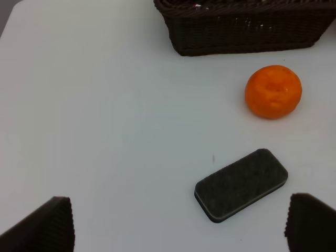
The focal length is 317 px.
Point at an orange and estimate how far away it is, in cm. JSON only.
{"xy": [273, 91], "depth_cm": 42.1}
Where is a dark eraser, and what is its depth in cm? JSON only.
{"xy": [242, 183], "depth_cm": 37.9}
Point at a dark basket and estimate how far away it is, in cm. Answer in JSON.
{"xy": [246, 32], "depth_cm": 48.1}
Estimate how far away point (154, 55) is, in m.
0.525
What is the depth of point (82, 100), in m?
0.470
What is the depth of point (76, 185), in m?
0.395
